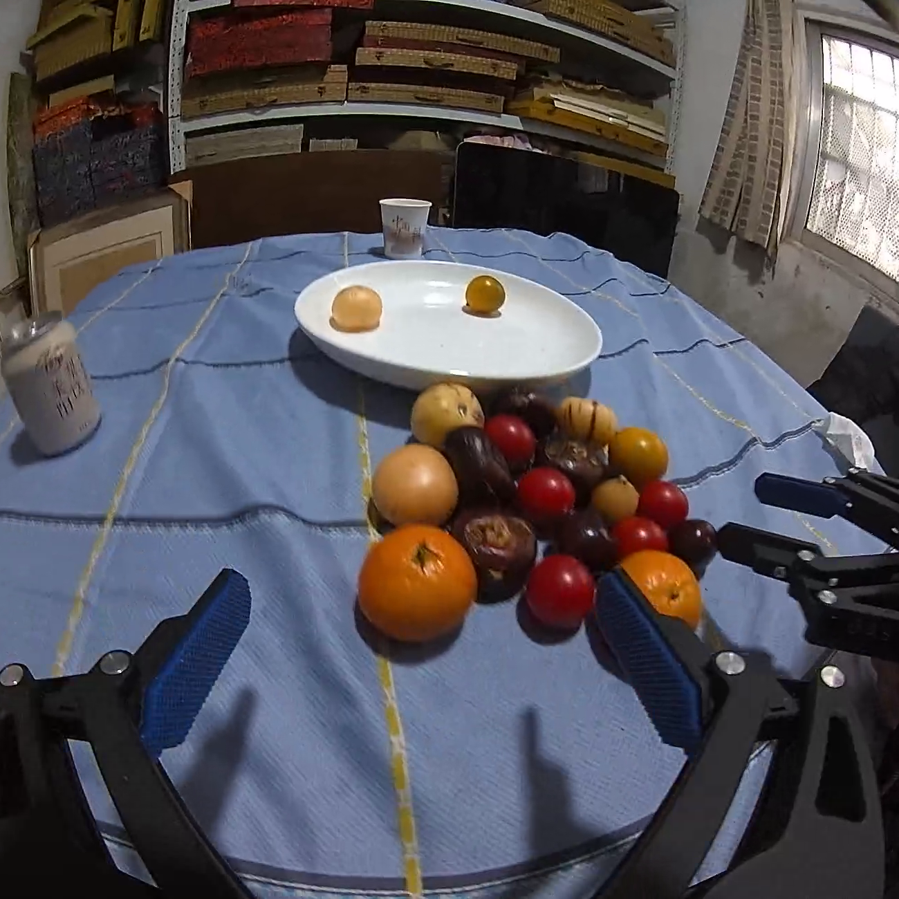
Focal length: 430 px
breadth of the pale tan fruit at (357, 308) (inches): 1.7
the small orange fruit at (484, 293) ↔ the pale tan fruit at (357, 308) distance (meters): 0.121
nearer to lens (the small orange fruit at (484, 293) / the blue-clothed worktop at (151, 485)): blue-clothed worktop
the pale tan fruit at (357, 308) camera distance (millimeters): 331
